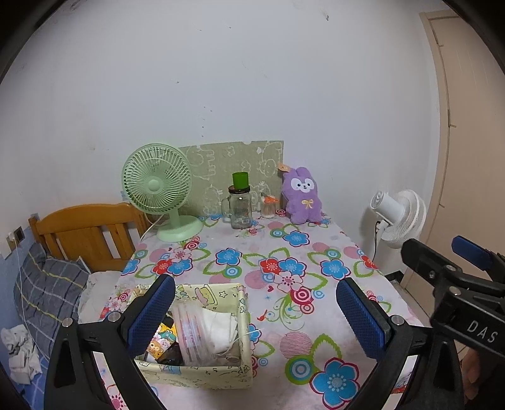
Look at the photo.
The purple plush rabbit is roughly 11.7 centimetres across.
Depth comparison of the floral tablecloth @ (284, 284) and the small orange-capped jar: the farther is the small orange-capped jar.
Comparing the purple plush rabbit and the green desk fan, the more distant object is the purple plush rabbit.
